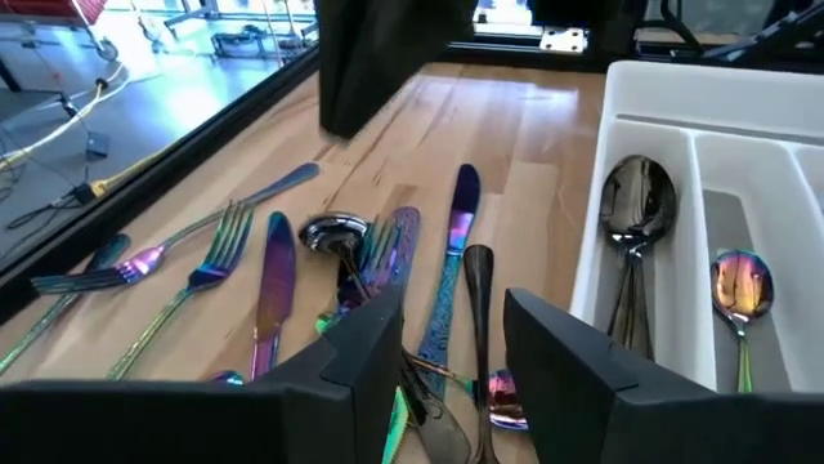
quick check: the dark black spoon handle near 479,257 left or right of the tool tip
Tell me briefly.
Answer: It's right for the dark black spoon handle near 479,257.
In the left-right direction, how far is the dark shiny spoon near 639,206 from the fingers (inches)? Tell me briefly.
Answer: From here, 5.2 in right.
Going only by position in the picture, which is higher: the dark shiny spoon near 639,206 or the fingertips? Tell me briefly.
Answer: In the picture, the dark shiny spoon near 639,206 appears higher than the fingertips.
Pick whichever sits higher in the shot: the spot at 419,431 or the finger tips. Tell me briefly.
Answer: In the shot, the finger tips appear higher than the spot at 419,431.
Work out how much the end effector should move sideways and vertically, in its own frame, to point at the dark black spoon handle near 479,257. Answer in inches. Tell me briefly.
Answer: Move the gripper 1.2 in right and 2.0 in down.
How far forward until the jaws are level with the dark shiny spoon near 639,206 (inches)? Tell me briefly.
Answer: Roughly 6.3 in ahead of the tips.
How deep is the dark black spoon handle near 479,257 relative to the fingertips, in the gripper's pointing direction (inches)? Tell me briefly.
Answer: It's 6.2 in.
